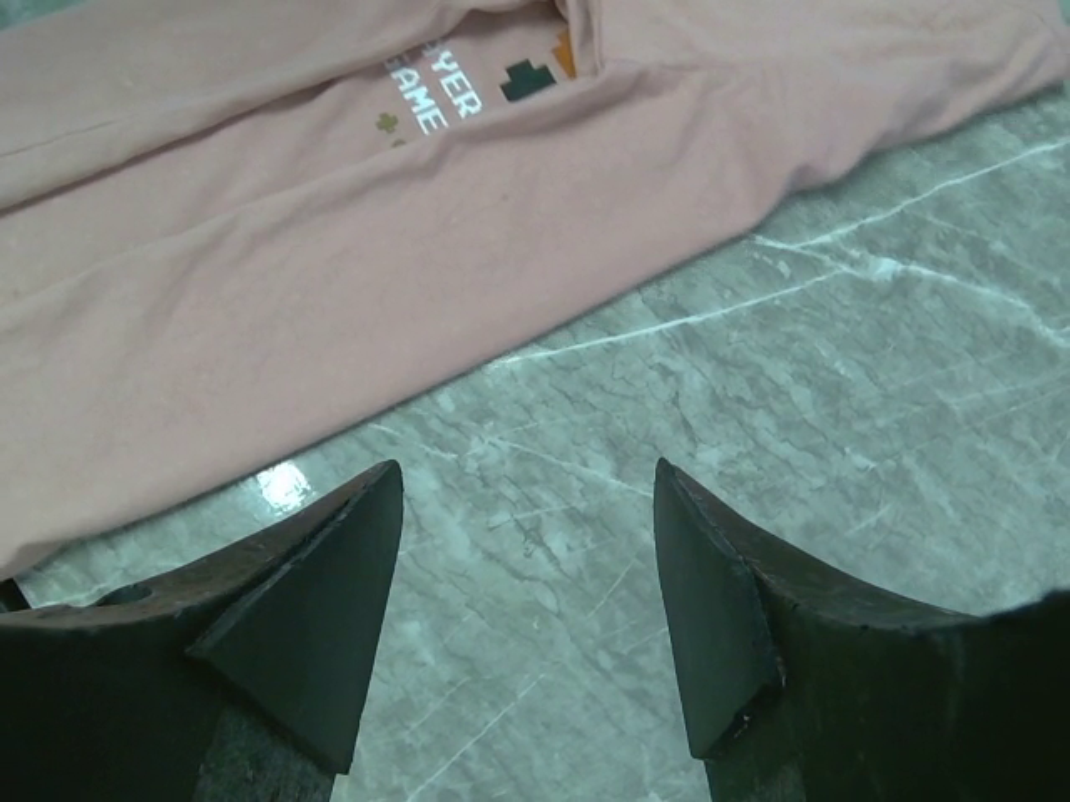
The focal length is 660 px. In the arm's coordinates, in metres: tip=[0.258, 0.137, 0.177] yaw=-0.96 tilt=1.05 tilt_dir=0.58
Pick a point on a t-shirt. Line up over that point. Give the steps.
T-shirt: pixel (335, 186)
Spot straight below the gripper: (520, 496)
Offset right in the picture ≈ -0.096 m
Offset up in the picture ≈ 0.155 m
Picture right, in the arm's axes = (cos(yaw), sin(yaw)) = (cos(-0.96), sin(-0.96)) = (0.574, -0.819)
Picture up, in the arm's axes = (-sin(yaw), cos(yaw)) = (0.819, 0.574)
Move = offset right · picture right + offset up · picture up = -0.096 · (0.574, -0.819) + 0.155 · (0.819, 0.574) = (0.072, 0.168) m
Goal = tip + move = (0.258, 0.137) + (0.072, 0.168) = (0.330, 0.305) m
Distance to move = √(0.072² + 0.168²) = 0.183 m
Lined up before the move (within 0.02 m)? 0.183 ≥ 0.02, so no
